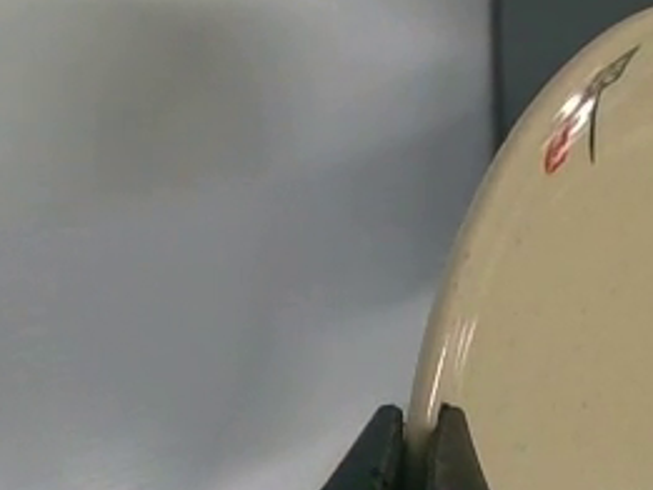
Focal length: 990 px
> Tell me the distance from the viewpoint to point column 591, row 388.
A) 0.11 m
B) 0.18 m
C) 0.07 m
B
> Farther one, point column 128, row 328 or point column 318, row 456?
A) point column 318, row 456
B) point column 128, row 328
A
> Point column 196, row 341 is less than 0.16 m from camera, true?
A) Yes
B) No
B
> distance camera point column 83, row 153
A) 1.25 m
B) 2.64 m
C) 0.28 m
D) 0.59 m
C
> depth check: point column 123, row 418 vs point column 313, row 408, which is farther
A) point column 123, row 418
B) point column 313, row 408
B
